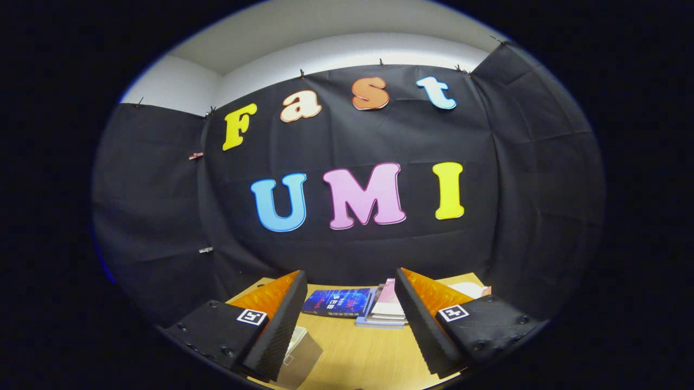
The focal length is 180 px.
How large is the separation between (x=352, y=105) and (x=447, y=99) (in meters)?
0.562

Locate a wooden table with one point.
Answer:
(358, 352)

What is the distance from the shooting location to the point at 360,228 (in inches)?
33.50

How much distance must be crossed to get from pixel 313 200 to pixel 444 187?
65.8 cm

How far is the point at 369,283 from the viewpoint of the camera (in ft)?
2.809

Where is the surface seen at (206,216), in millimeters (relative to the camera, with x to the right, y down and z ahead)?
(-1014, 119, 932)

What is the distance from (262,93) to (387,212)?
122.7 cm

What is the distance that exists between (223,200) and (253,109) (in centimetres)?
73.2

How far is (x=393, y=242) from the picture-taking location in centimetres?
83.3

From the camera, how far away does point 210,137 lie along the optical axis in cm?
96.8

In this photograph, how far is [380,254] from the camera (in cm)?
84.3

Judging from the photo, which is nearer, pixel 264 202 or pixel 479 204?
pixel 479 204

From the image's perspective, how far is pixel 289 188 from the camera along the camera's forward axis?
89.1 centimetres

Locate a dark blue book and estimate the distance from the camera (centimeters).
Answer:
[337, 301], 58.7 centimeters

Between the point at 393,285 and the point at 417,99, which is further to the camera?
the point at 417,99

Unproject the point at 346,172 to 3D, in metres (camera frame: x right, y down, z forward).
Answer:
(-0.027, -0.163, 0.846)

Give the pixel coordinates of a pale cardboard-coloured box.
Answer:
(300,357)

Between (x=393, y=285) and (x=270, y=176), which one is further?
(x=270, y=176)

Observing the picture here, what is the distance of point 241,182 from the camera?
93.8cm

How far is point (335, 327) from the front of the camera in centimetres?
47.7
